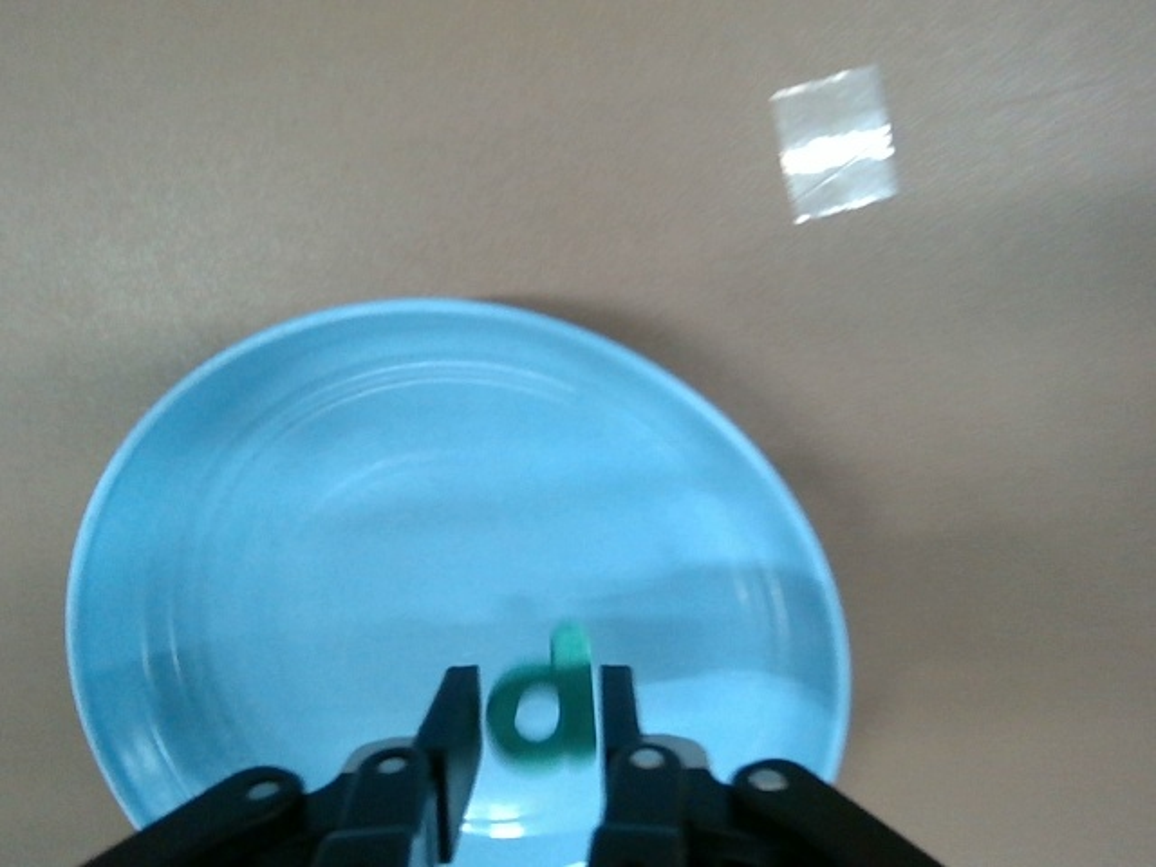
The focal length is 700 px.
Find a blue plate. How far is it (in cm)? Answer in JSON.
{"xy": [380, 497], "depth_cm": 18.5}
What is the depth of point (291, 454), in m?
0.180
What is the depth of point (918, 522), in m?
0.182
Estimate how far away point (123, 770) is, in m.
0.187
